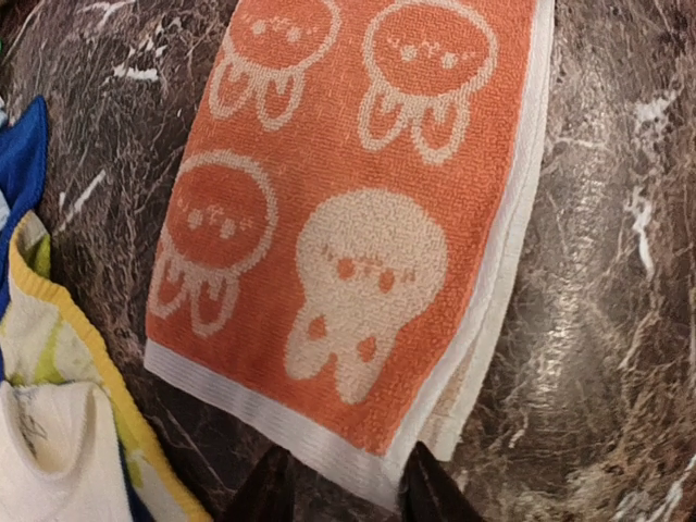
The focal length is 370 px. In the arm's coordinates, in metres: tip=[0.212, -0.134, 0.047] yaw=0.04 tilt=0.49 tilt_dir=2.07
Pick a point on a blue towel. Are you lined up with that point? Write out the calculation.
Blue towel: at (23, 140)
Where the gripper would land: (359, 435)
Offset right in the image ≈ -0.218 m
Offset up in the image ≈ 0.138 m
Image right, in the arm's axes = (cos(yaw), sin(yaw)) = (cos(0.04), sin(0.04)) = (0.999, 0.040)
Image up, in the arm's axes = (-sin(yaw), cos(yaw)) = (-0.040, 0.999)
Move = offset right · image right + offset up · image up = -0.218 · (0.999, 0.040) + 0.138 · (-0.040, 0.999) = (-0.223, 0.129) m
New position = tip + move = (0.212, -0.134) + (-0.223, 0.129) = (-0.011, -0.005) m
Distance to move = √((-0.223)² + 0.129²) = 0.258 m
Lined up (within 0.02 m)? 0.258 ≥ 0.02, so no
